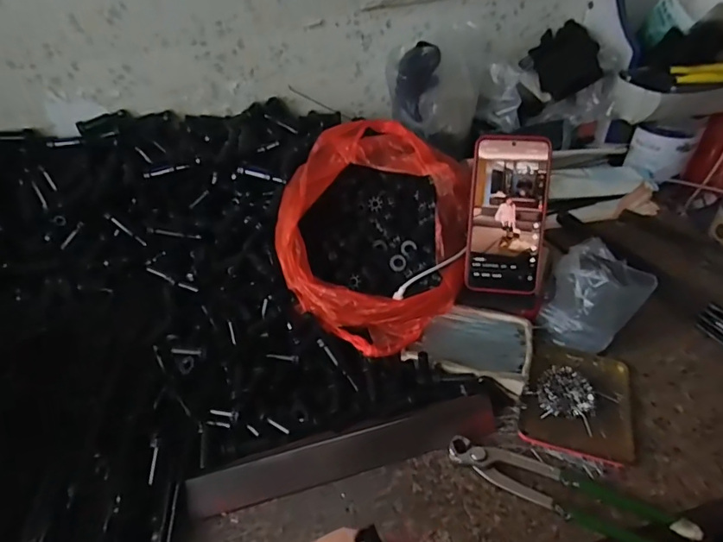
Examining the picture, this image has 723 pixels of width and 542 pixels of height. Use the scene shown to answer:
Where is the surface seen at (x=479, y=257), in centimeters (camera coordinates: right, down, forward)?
(12.7, -1.4, 52.0)

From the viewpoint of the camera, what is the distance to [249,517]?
0.419m

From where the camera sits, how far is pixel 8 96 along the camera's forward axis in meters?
0.662

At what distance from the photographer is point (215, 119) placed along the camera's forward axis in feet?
2.392

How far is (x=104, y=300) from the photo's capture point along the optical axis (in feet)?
1.779

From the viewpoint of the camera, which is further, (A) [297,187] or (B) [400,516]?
(A) [297,187]

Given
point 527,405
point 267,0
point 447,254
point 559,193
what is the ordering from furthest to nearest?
1. point 559,193
2. point 267,0
3. point 447,254
4. point 527,405

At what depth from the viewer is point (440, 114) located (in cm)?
69.8

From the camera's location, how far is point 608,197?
28.52 inches

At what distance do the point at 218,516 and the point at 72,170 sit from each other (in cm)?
51.5

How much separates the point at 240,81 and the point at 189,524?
59.4cm

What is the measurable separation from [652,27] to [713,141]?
0.211 metres

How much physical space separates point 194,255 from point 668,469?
54.2cm

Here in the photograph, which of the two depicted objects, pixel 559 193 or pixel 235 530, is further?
pixel 559 193

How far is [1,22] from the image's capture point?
60.6 centimetres

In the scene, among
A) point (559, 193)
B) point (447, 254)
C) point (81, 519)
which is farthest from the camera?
point (559, 193)

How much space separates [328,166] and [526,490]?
1.312 feet

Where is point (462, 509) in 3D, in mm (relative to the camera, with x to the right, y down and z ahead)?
(87, 204, 414)

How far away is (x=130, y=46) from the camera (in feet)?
2.159

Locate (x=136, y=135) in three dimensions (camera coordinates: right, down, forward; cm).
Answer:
(-32.2, -19.3, 69.2)

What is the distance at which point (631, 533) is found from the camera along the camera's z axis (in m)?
0.390

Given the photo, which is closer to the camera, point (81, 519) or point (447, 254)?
point (81, 519)

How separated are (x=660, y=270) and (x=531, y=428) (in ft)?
0.931
